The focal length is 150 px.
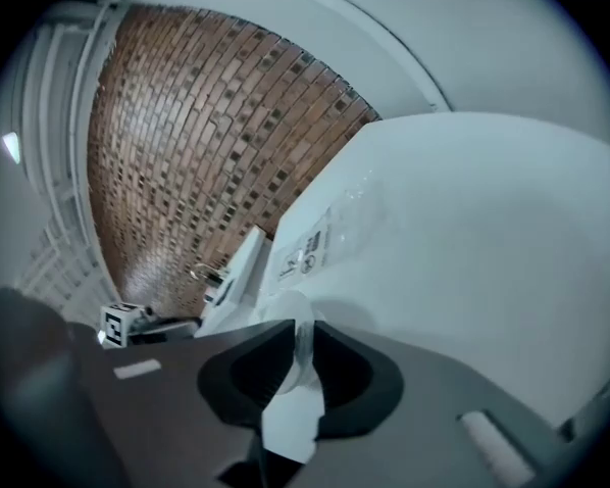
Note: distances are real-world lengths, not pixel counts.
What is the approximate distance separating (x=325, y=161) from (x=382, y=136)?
0.368m

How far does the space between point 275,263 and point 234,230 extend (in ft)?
2.010

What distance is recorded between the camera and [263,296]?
1.290ft

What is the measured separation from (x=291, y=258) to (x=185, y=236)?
102.2cm

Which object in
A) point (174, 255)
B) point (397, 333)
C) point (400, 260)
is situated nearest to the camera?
point (397, 333)

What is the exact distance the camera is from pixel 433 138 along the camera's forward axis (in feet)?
0.599

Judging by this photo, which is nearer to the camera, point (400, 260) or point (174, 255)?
point (400, 260)

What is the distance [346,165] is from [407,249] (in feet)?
1.276

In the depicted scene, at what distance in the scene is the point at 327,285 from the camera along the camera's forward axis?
8.74 inches

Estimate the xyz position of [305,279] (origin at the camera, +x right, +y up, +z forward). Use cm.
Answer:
(0.1, -6.5, 28.0)

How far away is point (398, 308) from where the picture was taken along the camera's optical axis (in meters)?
0.124

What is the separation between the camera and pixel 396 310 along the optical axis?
12.4 centimetres

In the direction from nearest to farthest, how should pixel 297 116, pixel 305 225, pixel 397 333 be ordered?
pixel 397 333 → pixel 305 225 → pixel 297 116

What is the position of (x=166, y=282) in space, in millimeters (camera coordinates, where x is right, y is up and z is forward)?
(-1528, -420, 1346)

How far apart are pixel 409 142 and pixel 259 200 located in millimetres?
733

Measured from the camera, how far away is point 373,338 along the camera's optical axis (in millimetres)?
127

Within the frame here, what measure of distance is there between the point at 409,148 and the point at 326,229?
8.91 inches

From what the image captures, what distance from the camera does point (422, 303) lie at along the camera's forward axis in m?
0.108

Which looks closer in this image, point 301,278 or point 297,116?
point 301,278

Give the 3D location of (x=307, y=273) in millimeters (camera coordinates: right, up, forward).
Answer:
(5, -55, 287)

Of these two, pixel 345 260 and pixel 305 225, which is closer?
pixel 345 260

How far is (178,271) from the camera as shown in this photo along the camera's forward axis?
1.212 m

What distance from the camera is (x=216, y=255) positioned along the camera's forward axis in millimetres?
1071
